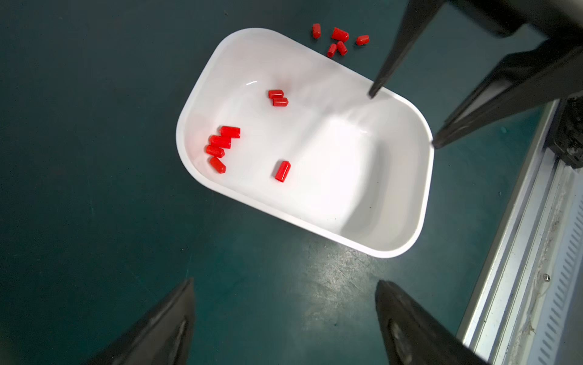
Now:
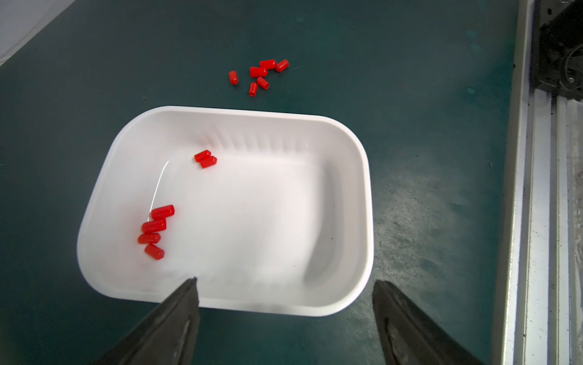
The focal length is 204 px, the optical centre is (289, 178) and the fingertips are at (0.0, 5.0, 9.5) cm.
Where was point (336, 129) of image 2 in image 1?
[414, 116]
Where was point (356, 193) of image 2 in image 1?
[413, 175]
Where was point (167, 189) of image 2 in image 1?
[237, 111]
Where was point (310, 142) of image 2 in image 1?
[376, 120]
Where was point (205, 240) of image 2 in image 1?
[264, 170]
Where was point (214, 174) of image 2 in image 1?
[281, 115]
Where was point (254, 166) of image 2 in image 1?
[318, 122]
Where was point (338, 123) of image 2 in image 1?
[418, 111]
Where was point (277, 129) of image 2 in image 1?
[358, 96]
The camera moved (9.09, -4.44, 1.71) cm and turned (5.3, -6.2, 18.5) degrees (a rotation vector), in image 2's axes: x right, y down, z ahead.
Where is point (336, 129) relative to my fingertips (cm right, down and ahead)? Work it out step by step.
In image 1: (414, 116)
Lens distortion: small
With the camera's turn undone = (414, 116) rotated by (-5.3, 6.2, -18.5) degrees = (416, 91)
Parallax in x = 416 − 336 = 80 px
Pixels from centre = 416 − 289 = 127 px
Depth = (focal length × move right − pixels from centre × move ahead) ÷ parallax = (204 × 9.09 − 127 × 1.71) ÷ 80 = (1854.36 − 217.17) ÷ 80 = 1637.19 ÷ 80 = 20.5 cm
Right of the camera ≈ 4.8 cm
Down from the camera ≈ -4.5 cm
From the fingertips = (right, down, depth) − fingertips = (4.8, -4.5, 20.5) − (0.0, 5.0, 9.5) = (4.8, -9.5, 11.0) cm
Between the fingers? no
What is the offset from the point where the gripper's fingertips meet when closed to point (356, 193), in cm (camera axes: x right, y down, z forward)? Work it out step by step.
In image 1: (413, 175)
Lens distortion: small
With the camera's turn undone = (413, 175) rotated by (-5.3, 6.2, -18.5) degrees = (439, 148)
Parallax in x = 439 − 356 = 83 px
Pixels from centre = 439 − 289 = 150 px
Depth = (focal length × move right − pixels from centre × move ahead) ÷ parallax = (204 × 9.09 − 150 × 1.71) ÷ 83 = (1854.36 − 256.5) ÷ 83 = 1597.86 ÷ 83 = 19.3 cm
Right of the camera = (x − centre x) × depth ÷ focal length = (356 − 289) × 19.3 ÷ 204 = 6.3 cm
Down from the camera = (y − centre y) × depth ÷ focal length = (193 − 178) × 19.3 ÷ 204 = 1.4 cm
From the fingertips = (right, down, depth) − fingertips = (6.3, 1.4, 19.3) − (0.0, 5.0, 9.5) = (6.3, -3.6, 9.8) cm
Between the fingers? no
